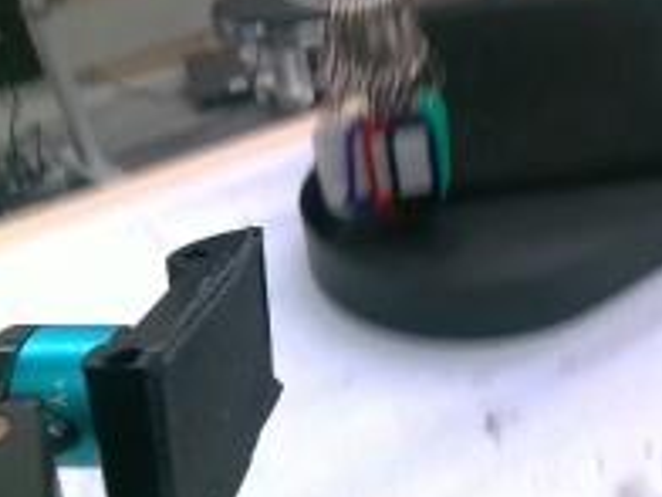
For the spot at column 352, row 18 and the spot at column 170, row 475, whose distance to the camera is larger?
the spot at column 352, row 18
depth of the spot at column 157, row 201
419 mm
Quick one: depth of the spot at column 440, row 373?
270 mm
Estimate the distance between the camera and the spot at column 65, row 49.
1725 mm
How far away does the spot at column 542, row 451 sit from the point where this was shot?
232 mm
